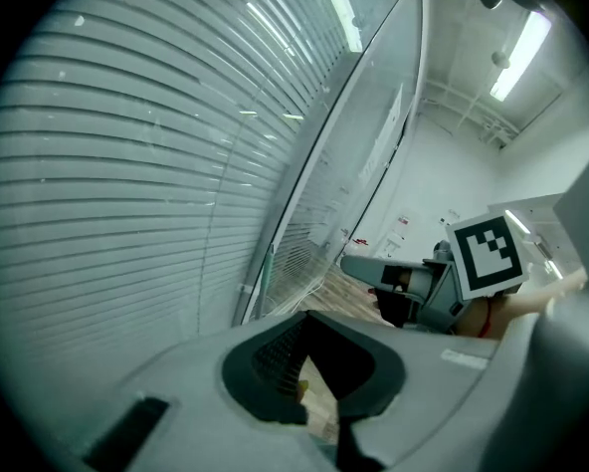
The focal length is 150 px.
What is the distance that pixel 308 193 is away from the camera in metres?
0.475

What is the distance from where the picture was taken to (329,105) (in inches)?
11.02

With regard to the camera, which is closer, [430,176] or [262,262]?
[262,262]

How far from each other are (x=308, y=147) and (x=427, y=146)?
3.025 meters

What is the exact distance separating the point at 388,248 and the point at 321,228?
1936 mm

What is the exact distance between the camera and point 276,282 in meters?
0.677

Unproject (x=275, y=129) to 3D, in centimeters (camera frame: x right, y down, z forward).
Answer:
(-3.9, -20.2, 25.2)

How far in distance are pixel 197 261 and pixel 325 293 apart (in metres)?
1.466

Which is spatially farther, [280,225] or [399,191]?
[399,191]

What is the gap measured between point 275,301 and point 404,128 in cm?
280.4

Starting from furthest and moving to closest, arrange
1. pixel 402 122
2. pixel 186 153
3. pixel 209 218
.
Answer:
1. pixel 402 122
2. pixel 209 218
3. pixel 186 153

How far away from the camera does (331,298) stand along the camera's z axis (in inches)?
58.09

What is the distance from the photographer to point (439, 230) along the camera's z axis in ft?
6.144

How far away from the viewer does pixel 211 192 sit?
0.227 meters

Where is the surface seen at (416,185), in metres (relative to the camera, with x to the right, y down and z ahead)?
(2.039, -0.861, 2.014)

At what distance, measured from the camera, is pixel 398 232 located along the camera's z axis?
7.033ft

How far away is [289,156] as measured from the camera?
324 millimetres

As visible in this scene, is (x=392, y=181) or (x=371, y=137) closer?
(x=371, y=137)

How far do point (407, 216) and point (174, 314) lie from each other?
2.900m

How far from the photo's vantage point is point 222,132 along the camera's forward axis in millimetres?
184

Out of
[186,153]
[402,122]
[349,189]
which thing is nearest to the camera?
[186,153]

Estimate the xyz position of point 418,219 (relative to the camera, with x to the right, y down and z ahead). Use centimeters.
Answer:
(205.6, -28.2, 204.2)

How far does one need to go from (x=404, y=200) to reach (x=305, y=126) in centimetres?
261.0
